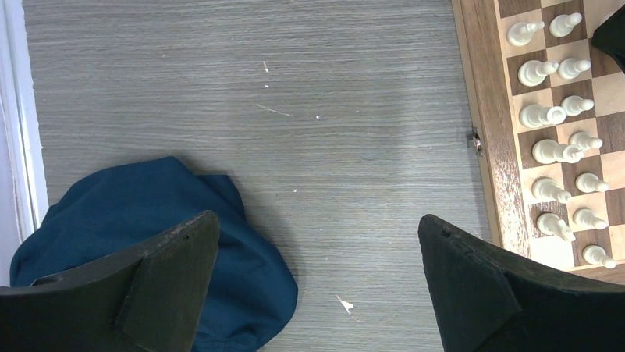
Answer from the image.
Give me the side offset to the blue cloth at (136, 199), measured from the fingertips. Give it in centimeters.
16.1 centimeters to the left
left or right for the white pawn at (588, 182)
right
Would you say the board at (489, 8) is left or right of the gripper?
right
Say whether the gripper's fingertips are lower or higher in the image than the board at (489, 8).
lower
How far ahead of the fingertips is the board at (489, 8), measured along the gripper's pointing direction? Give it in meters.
0.189 meters
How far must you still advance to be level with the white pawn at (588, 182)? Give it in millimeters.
87 millimeters
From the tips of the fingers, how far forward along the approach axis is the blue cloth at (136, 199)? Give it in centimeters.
9.3 centimeters
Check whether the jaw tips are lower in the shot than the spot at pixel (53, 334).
no
